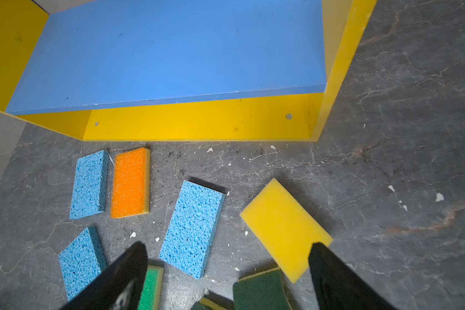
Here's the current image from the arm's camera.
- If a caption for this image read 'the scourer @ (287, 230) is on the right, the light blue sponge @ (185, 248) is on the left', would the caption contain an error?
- no
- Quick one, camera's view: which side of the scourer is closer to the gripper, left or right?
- left
